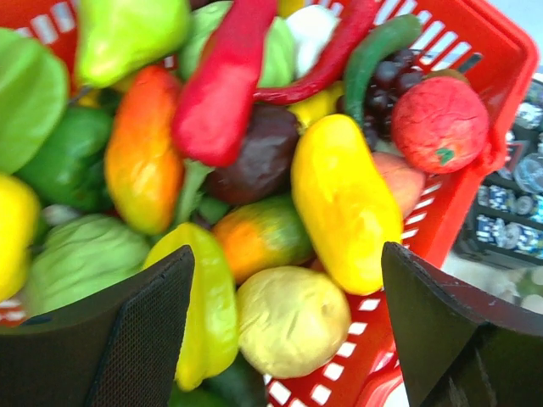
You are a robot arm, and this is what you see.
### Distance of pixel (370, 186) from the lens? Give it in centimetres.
It's about 22.6 cm away.

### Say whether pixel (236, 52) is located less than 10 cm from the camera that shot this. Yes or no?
no

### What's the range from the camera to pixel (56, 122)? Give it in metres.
About 0.232 m.

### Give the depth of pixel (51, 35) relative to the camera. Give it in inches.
Its depth is about 10.1 in.

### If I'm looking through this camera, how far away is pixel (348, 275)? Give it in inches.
That's 8.8 in.

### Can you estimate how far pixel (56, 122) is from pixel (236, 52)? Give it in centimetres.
Estimated: 11.9 cm.

